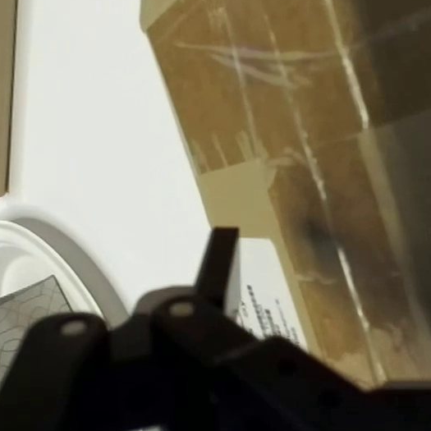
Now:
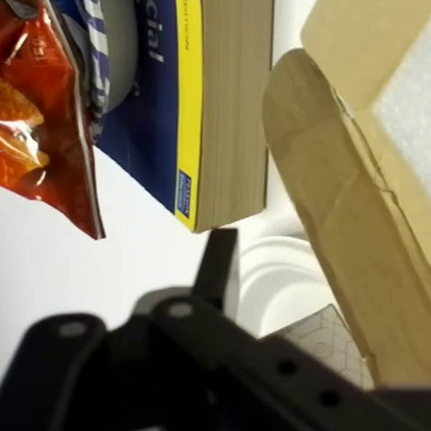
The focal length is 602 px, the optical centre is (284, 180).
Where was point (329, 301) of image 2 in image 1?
[51, 273]
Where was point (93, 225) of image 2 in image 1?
out of view
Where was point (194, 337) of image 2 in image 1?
on the gripper
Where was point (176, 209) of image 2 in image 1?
out of view
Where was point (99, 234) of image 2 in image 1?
out of view
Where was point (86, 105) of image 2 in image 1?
out of view
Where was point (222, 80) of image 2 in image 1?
out of view
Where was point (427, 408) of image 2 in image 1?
on the gripper
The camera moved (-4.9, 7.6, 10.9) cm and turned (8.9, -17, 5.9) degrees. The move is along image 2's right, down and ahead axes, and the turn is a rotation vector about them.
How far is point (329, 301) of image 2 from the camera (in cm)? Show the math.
Same point in image 1: (51, 273)
Lens distortion: small
With the camera's turn undone = (51, 273) rotated by (-8.9, 17, -5.9) degrees = (250, 377)
Shift in x = 250 − 329 = -79 px
Pixels from centre = 250 − 284 = -34 px
Depth = (focal length × move right − pixels from centre × move ahead) / shift = (602 × (-4.9) − (-34) × 10.9) / (-79) = (-2949.8 − (-370.6)) / (-79) = -2579.2 / (-79) = 32.6 cm
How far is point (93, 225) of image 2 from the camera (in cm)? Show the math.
Same point in image 1: out of view, so can't triangulate
Depth ≈ 33.6 cm
